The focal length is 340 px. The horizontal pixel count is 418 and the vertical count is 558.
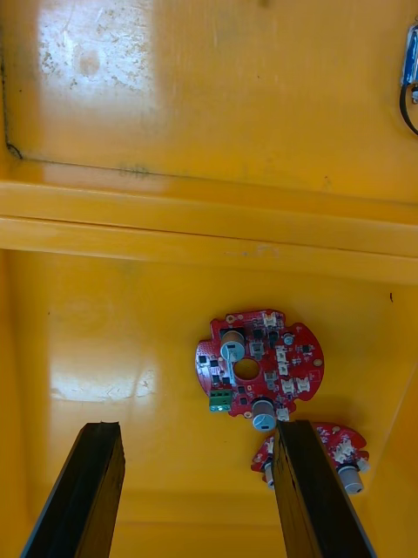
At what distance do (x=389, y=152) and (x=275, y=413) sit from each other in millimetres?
196

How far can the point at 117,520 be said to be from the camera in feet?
1.02

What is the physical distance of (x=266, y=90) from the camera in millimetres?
196

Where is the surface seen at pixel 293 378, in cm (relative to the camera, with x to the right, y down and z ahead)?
(6.6, 7.8, 24.5)

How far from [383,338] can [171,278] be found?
0.541 feet

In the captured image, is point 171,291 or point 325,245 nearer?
point 325,245

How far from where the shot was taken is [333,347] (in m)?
0.26

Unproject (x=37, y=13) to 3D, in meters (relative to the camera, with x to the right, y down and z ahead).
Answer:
(-0.086, -0.136, 0.179)

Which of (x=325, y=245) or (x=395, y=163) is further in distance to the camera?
(x=395, y=163)

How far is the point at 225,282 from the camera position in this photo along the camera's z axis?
23.4 centimetres

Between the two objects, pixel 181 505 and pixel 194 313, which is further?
pixel 181 505

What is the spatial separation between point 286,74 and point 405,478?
0.31 m

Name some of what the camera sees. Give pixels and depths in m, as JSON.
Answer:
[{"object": "round red circuit boards", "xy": [258, 364], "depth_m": 0.246}]

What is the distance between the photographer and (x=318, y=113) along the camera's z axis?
0.659ft

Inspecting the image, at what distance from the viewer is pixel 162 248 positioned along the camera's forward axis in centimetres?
15.6

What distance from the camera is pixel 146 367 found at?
25.5 centimetres

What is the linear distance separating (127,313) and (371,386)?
199mm

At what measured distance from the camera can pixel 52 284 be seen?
230 mm
